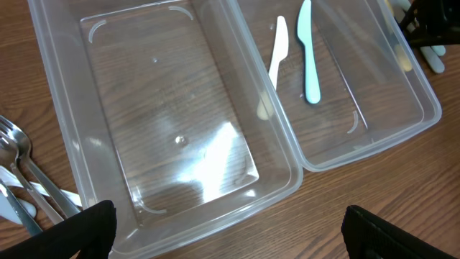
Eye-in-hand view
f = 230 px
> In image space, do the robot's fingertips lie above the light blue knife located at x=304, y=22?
No.
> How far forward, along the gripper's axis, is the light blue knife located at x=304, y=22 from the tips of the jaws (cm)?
Estimated 33.4 cm.
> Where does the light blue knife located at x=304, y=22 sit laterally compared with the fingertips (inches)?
Around 4.5 in to the right.
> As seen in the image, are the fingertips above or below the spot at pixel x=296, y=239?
The fingertips appear above the spot at pixel x=296, y=239 in the image.
